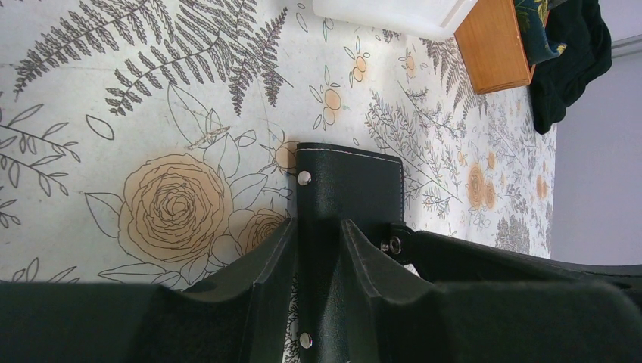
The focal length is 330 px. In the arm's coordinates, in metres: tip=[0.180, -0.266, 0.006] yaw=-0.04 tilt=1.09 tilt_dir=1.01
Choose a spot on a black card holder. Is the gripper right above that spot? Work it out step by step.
Black card holder: pixel (350, 189)
Where the gripper would land: (317, 225)
Gap right in the image ≈ 0.020 m
Gap up in the image ≈ 0.017 m
Image right, in the arm's axes = (cos(yaw), sin(yaw)) = (cos(-0.04), sin(-0.04)) = (0.999, -0.040)
Image up, in the arm's axes = (-sin(yaw), cos(yaw)) = (0.040, 0.999)
Move = gap right × image right + gap up × image up = 0.020 × (0.999, -0.040) + 0.017 × (0.040, 0.999) = (0.021, 0.016) m
New position = tip + move = (0.180, -0.266) + (0.021, 0.016) = (0.201, -0.250) m
Length of the move = √(0.021² + 0.016²) = 0.026 m
Lined up (within 0.02 m)? 0.026 ≥ 0.02, so no
